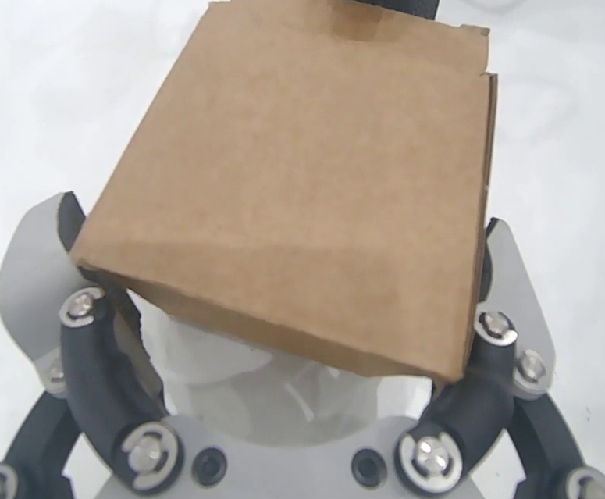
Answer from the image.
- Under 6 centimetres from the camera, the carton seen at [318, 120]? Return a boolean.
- False
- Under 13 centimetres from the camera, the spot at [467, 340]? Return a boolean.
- True
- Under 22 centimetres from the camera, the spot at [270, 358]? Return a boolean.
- True
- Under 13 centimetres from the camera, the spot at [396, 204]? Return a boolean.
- True
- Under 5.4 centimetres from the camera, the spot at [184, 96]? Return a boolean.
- False
